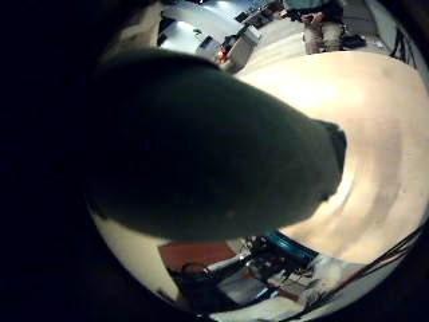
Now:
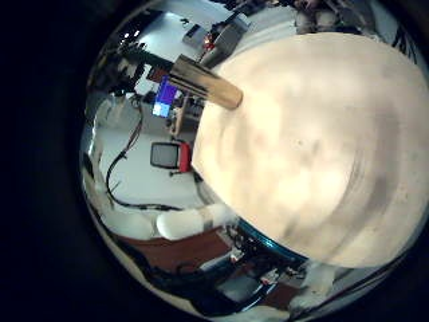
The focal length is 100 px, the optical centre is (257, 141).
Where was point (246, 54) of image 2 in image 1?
[263, 73]
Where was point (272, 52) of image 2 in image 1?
[288, 73]
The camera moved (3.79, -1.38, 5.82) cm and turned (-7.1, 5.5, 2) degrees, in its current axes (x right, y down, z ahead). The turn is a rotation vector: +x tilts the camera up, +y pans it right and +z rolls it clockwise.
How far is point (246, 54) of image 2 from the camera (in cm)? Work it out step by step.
Match in image 1: (263, 73)
Lens distortion: too large to triangulate
Estimated depth ≈ 46.1 cm
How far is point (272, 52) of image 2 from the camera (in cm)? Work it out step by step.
Match in image 1: (288, 73)
Lens distortion: too large to triangulate
Estimated depth ≈ 34.5 cm
